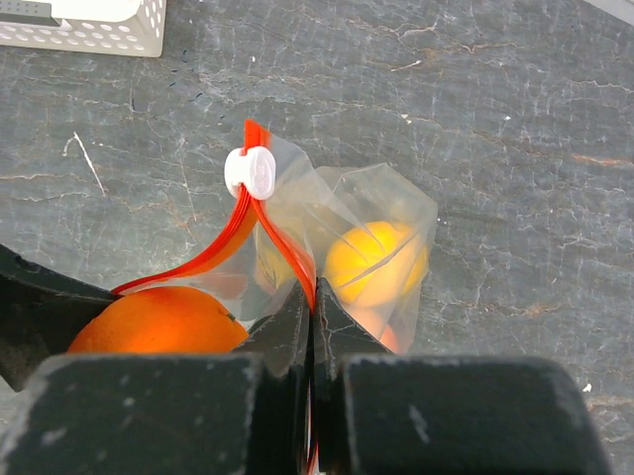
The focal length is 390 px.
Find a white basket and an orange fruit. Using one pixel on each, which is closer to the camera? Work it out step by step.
White basket: at (109, 27), depth ~ 32.0 cm
Orange fruit: at (362, 247), depth ~ 36.6 cm
Compare the depths: 32.0 < 36.6
Closer to the camera: white basket
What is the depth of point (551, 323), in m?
0.391
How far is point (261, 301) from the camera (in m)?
0.370
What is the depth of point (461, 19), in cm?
40.5
